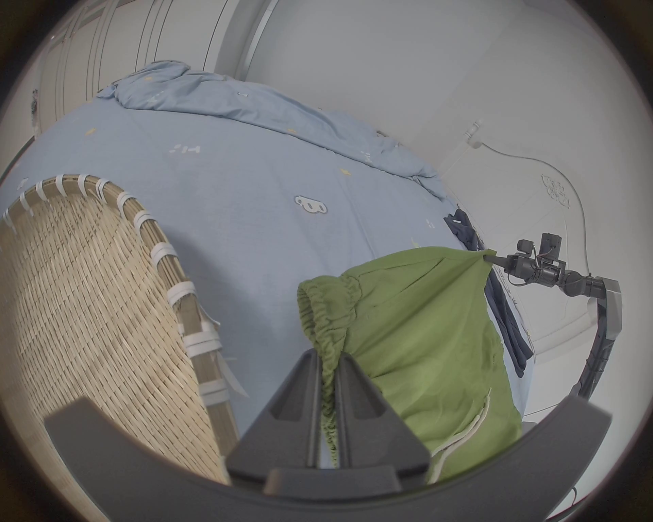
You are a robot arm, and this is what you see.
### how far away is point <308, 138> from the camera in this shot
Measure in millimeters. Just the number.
403

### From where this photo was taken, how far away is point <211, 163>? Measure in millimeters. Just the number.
207

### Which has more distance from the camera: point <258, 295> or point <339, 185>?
point <339, 185>

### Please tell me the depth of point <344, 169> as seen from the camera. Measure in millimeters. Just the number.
395

